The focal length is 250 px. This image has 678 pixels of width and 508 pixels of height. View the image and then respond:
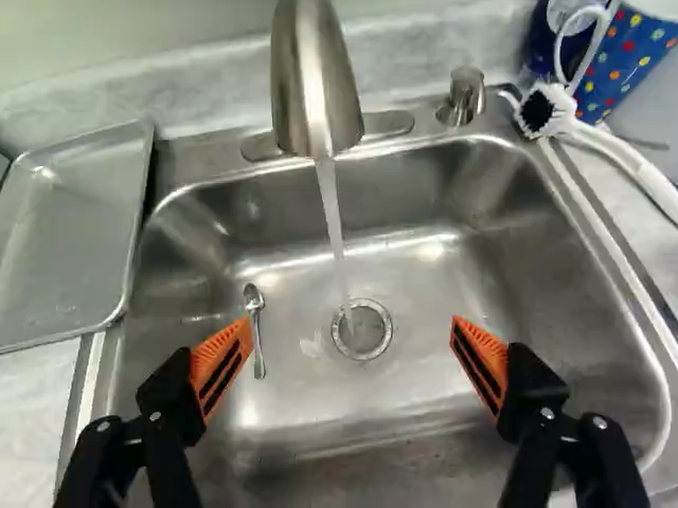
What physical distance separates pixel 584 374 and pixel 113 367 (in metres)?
0.541

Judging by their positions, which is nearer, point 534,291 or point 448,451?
point 448,451

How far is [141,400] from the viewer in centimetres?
10.1

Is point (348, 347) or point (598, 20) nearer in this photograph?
point (598, 20)

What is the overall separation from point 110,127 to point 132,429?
0.475 m

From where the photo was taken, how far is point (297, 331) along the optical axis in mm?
474

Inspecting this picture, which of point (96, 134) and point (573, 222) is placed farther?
point (96, 134)

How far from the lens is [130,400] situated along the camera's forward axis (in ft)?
0.848

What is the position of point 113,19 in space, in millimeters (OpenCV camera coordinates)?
(-289, -301, 291)

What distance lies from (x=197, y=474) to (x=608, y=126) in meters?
0.743

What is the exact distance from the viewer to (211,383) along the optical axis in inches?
5.17

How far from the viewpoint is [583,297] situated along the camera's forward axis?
298 mm

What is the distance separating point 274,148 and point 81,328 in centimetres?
31.8

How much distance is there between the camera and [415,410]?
40.4 centimetres

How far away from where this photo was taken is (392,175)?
396 millimetres

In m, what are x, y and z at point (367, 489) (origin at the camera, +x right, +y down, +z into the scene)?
(0.022, 0.277, 0.306)

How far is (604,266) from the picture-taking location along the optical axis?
275 mm

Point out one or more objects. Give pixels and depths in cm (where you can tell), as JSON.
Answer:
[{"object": "spoon", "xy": [256, 329]}, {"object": "white brush", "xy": [609, 148], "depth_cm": 31.6}, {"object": "metal tray", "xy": [74, 238], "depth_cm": 32.0}, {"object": "faucet", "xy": [309, 79], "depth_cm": 12.4}]
